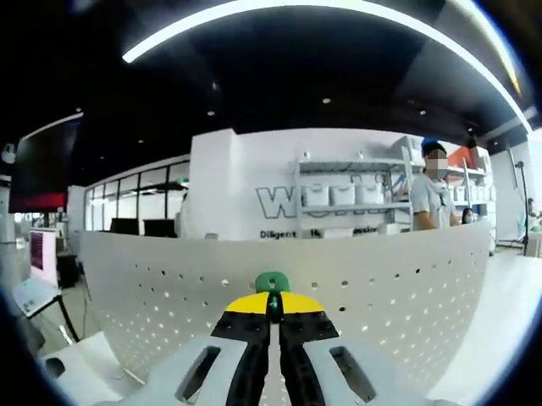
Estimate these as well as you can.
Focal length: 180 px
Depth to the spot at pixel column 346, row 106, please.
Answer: Approximately 2.04 m.
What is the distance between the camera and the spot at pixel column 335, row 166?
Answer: Approximately 2.18 m.
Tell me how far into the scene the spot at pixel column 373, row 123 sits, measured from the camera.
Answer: Approximately 2.32 m.
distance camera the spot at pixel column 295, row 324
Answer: Approximately 0.07 m.
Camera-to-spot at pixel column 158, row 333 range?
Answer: Approximately 0.16 m.
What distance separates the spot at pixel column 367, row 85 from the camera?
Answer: Approximately 1.58 m.
